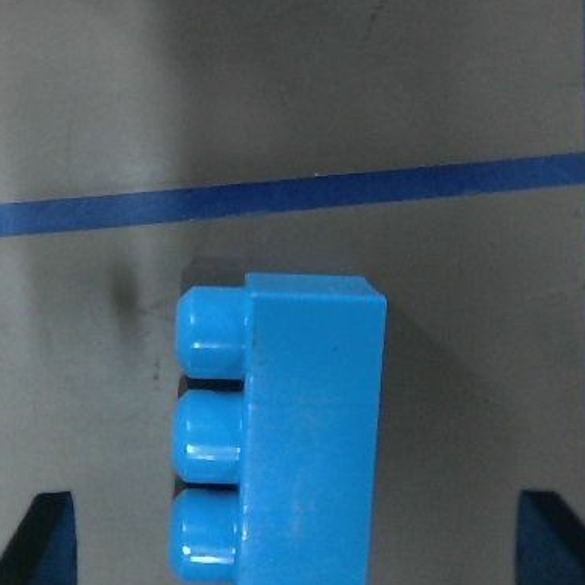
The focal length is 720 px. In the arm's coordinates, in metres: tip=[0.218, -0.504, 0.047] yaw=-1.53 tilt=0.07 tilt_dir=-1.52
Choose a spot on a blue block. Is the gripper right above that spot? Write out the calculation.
Blue block: at (280, 446)
Where the gripper would land: (281, 442)
Offset right in the picture ~ -0.001 m
Offset up in the picture ~ -0.002 m
Picture right, in the arm's axes = (cos(yaw), sin(yaw)) = (cos(-1.53), sin(-1.53)) = (0.041, -0.999)
Picture up, in the arm's axes = (-sin(yaw), cos(yaw)) = (0.999, 0.041)
Move = offset right * picture right + offset up * picture up = -0.001 * (0.041, -0.999) + (-0.002) * (0.999, 0.041) = (-0.002, 0.001) m
Goal = tip + move = (0.218, -0.504) + (-0.002, 0.001) = (0.216, -0.503) m
Distance to move = sqrt((-0.002)**2 + 0.001**2) = 0.002 m
Lined up (within 0.02 m)? 0.002 < 0.02, so yes
